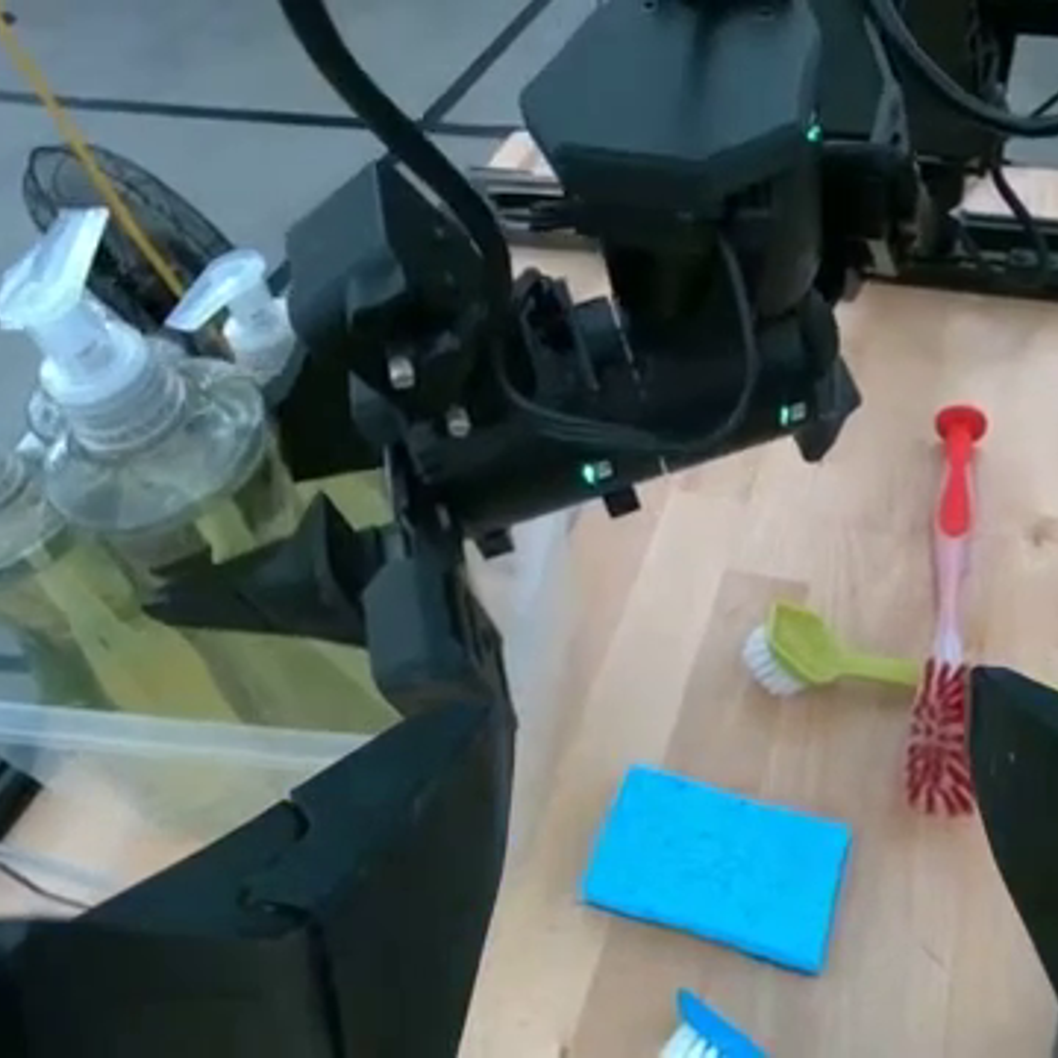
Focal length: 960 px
Q1. If the bottle located at 168,474 were moved to the other side of the blue sponge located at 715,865, which way would it travel in the picture, right or left?
A1. right

Q2. If something moved straight from the lens to each object at the same pace, which trip, to the blue sponge or the bottle located at 168,474, would be quicker?
A2. the bottle

Q3. If one person said the blue sponge is left of the bottle located at 168,474 and another said the bottle located at 168,474 is left of the blue sponge, which claim would be right, the second claim or the first claim?
A3. the second claim

Q4. A gripper starting at the camera moves straight at a fixed speed. Which of the blue sponge or the bottle located at 168,474 takes more time to reach?
A4. the blue sponge

